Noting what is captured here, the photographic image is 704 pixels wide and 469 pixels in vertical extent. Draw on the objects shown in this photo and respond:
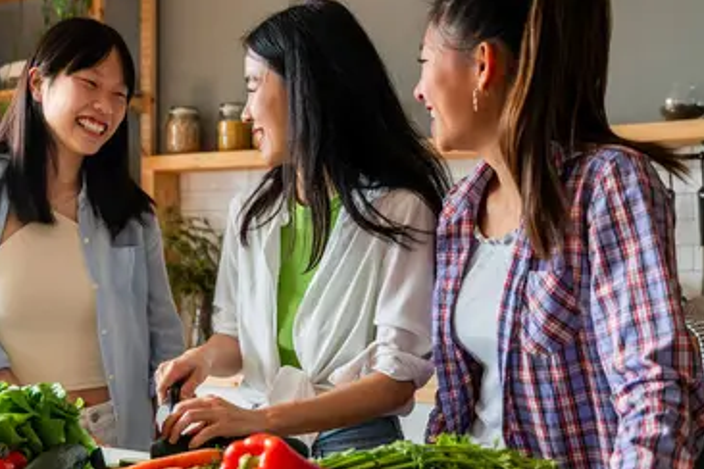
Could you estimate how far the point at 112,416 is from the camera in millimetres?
2290

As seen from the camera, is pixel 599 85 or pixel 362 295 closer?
pixel 599 85

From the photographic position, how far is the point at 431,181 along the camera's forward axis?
1.85 metres

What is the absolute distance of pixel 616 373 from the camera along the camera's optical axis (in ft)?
4.31

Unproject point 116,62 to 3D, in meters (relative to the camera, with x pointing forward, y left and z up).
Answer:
(2.37, 0.48, 0.35)

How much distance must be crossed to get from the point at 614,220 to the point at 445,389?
364 millimetres

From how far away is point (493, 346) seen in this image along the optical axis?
1524mm

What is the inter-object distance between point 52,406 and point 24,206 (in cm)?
87

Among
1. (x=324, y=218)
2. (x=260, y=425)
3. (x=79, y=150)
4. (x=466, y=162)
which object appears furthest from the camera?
(x=466, y=162)

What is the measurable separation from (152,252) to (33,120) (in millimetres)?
373

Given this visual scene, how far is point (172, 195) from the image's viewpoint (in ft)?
14.7

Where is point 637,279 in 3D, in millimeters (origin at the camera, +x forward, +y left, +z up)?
(1289, -312, -50)

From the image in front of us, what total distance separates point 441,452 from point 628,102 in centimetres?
257

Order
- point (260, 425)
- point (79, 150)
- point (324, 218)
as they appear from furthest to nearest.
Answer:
point (79, 150) → point (324, 218) → point (260, 425)

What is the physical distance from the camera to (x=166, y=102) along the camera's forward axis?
4556 millimetres

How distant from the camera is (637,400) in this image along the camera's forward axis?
1215mm

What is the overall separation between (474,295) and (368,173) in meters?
0.36

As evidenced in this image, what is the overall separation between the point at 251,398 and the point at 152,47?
2.88 meters

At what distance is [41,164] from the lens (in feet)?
7.73

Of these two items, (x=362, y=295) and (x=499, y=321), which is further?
(x=362, y=295)

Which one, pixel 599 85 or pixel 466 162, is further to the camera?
pixel 466 162

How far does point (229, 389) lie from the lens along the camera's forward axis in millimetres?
3704

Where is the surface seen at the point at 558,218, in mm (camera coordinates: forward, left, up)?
(1408, -247, 19)
